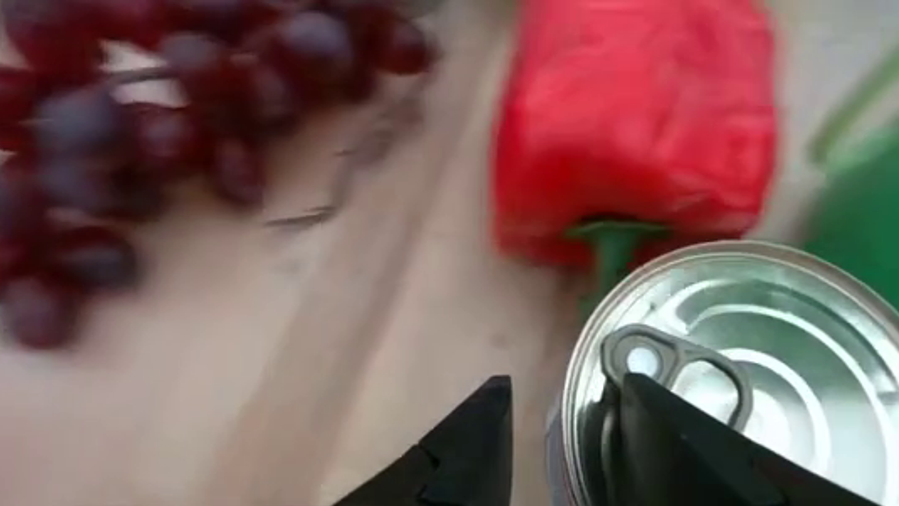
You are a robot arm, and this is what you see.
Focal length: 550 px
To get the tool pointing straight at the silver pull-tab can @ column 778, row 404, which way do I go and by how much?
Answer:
Right by 43 millimeters, then down by 1 millimeter.
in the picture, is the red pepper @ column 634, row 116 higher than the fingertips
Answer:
Yes.
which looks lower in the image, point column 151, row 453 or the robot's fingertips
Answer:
In the image, point column 151, row 453 appears lower than the robot's fingertips.
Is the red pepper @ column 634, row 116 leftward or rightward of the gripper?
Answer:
Right.
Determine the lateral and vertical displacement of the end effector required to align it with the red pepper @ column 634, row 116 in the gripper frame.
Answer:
You'd move 13 millimeters to the right and 53 millimeters up.
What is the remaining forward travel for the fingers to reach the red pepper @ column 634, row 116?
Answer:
15 millimeters.
